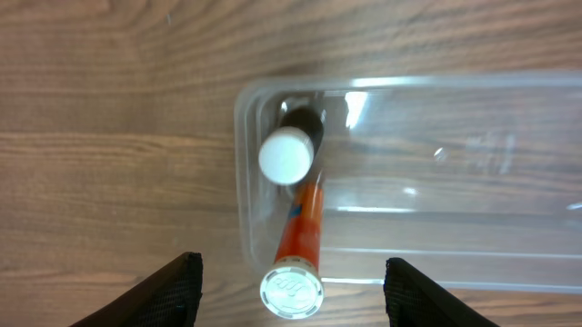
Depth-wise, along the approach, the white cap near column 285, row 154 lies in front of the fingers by 0.08 metres.
